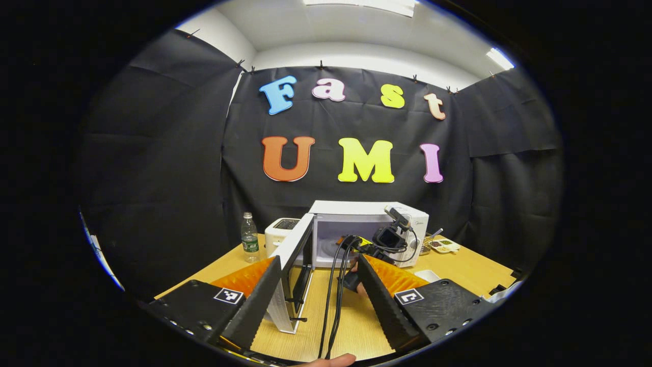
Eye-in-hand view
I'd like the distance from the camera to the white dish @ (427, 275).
36.6 cm
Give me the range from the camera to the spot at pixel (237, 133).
84.7 cm
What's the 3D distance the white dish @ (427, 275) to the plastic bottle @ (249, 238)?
61.1 cm
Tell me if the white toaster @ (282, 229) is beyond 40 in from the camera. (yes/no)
No
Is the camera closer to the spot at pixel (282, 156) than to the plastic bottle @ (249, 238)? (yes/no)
No
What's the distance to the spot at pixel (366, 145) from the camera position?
91.8 cm
